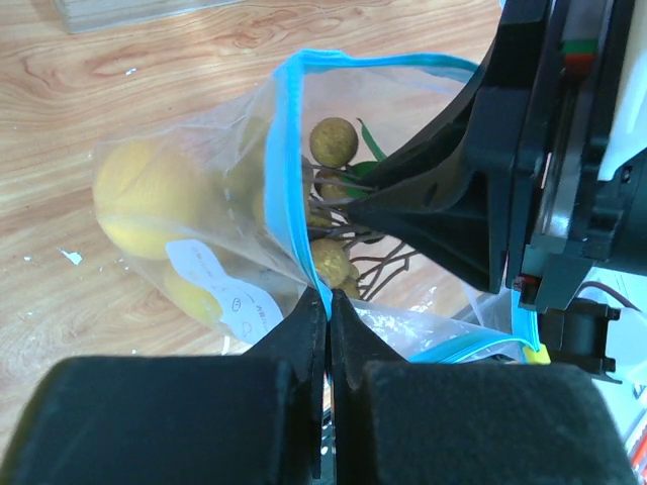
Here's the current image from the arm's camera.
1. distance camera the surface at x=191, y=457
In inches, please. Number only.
1.2
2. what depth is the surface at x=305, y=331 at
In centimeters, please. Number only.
9.6
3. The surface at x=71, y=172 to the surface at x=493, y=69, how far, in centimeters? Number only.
31.2
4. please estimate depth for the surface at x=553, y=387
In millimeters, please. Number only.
33
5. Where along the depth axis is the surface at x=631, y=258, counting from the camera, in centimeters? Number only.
10.9
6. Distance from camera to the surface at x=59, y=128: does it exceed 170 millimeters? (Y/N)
Y
